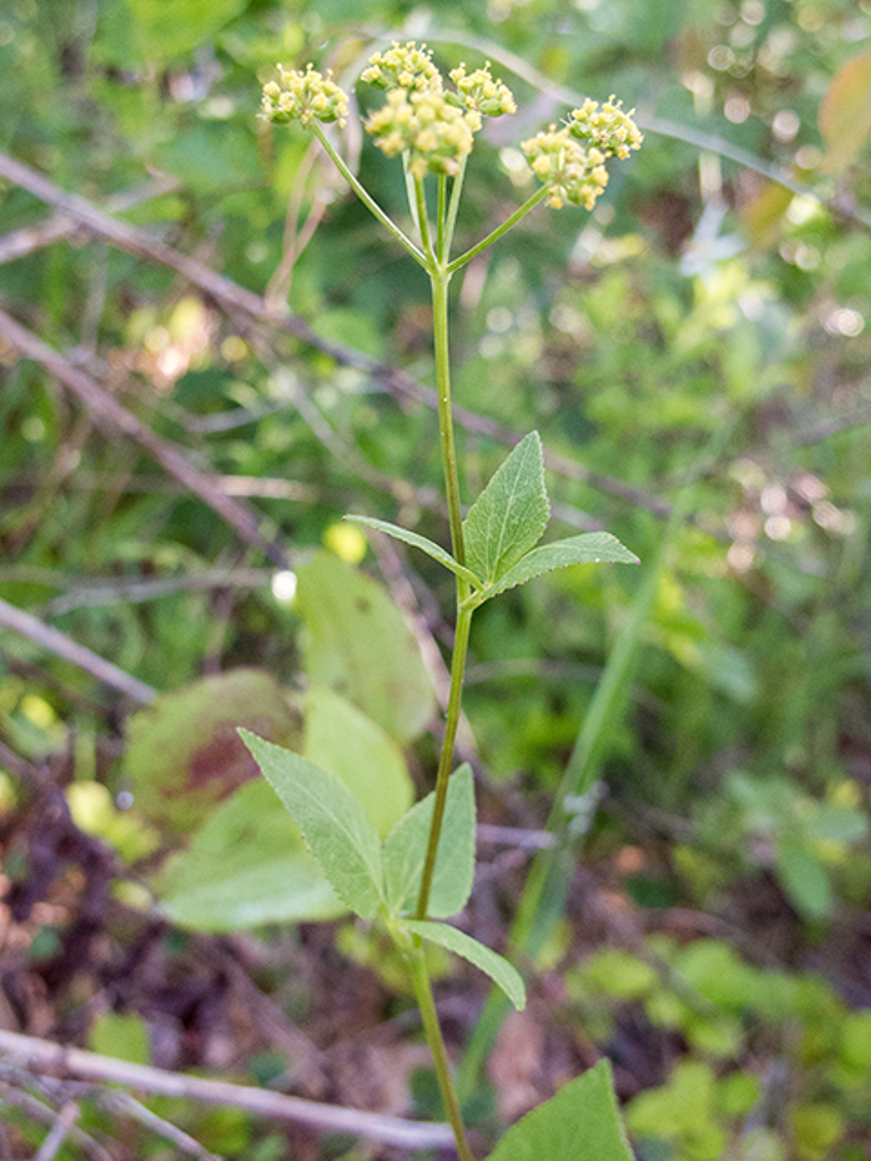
Tip to tip, the green leaf at (327, 824) measures about 5.6 centimeters.
Side to side, the width of the flower umbel at (423, 131) is about 2.2 centimeters.
In real life, the yellow flower cluster at (581, 151) is about 2.7 centimeters long.
